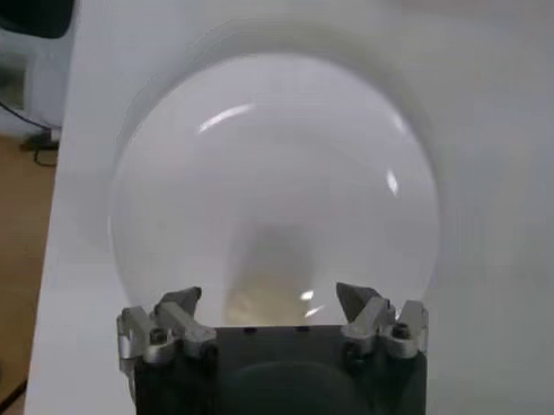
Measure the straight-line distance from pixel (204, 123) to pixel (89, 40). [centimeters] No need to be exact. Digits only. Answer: 14
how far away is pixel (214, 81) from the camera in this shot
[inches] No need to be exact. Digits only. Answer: 14
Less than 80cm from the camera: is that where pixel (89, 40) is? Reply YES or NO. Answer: YES
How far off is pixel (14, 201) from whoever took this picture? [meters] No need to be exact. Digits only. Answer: 1.08
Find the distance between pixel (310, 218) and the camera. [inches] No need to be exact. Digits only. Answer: 15
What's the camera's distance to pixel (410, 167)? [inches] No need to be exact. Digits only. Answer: 15
